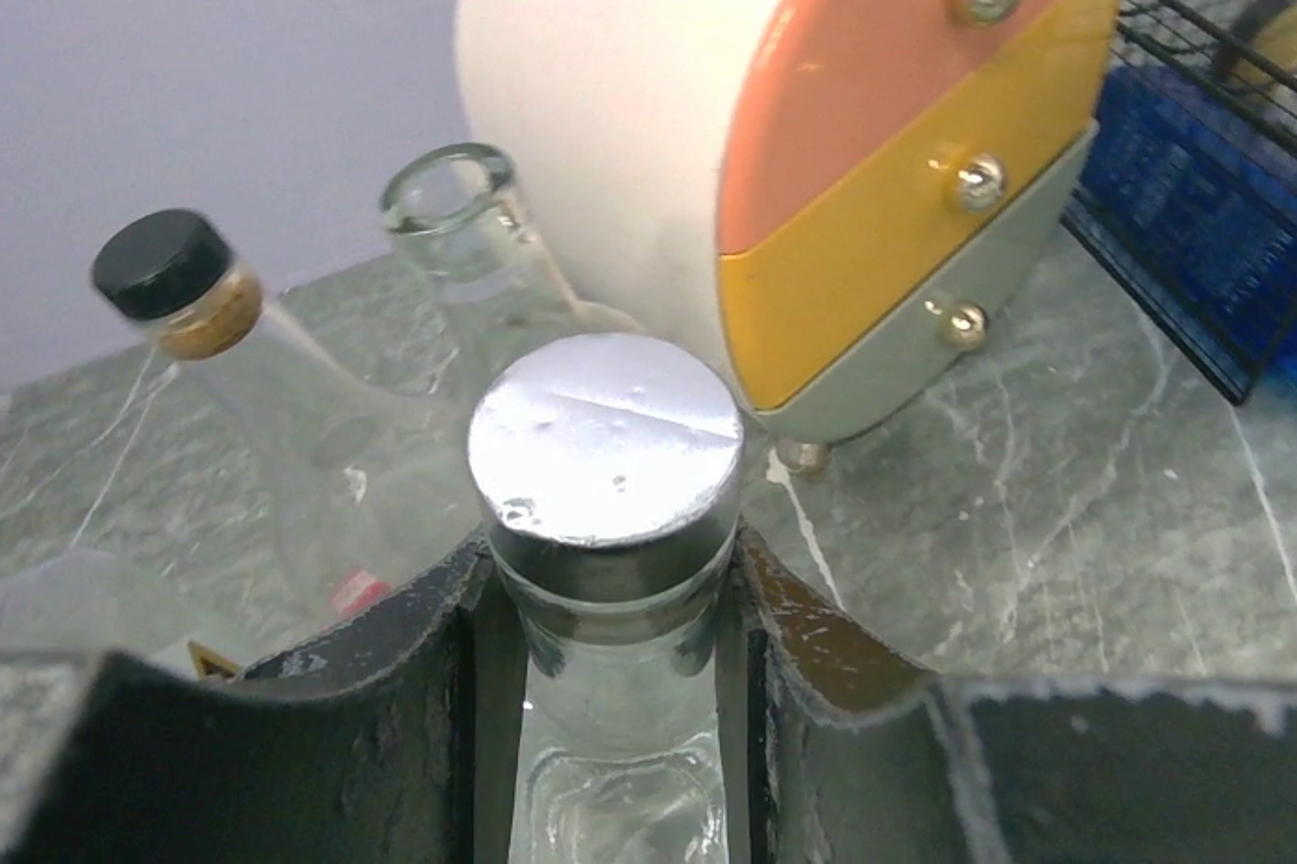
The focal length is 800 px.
> width of the small silver cap? Use m. Roughly is fine. Leave out the unit.
0.03
